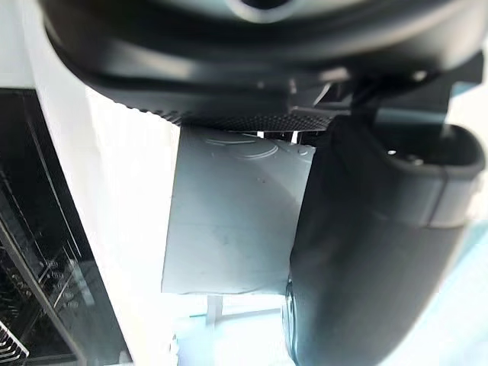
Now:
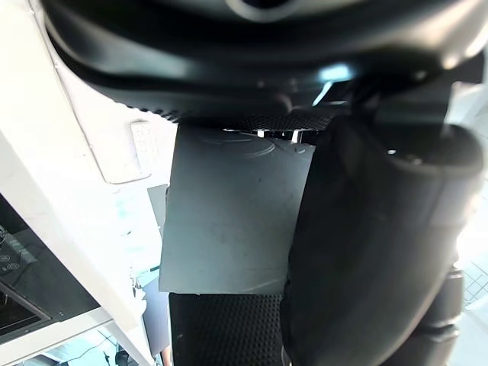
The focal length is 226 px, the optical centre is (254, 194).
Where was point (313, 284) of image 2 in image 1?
on the gripper
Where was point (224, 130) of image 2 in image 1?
moved
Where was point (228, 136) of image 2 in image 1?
moved
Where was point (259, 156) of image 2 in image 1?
moved
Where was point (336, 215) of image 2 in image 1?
on the gripper
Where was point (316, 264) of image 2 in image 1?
on the gripper
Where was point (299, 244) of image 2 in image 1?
on the gripper
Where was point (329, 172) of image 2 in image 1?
on the gripper
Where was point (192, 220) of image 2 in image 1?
moved
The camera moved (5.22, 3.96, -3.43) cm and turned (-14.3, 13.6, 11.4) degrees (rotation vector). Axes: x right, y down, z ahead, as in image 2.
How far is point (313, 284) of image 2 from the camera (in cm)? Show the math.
Same point in image 1: it moves with the camera, so can't triangulate
Depth by eye ~ 6.1 cm
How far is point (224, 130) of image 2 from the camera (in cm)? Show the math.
Same point in image 1: it moved, so can't triangulate
Depth by eye ~ 8.2 cm
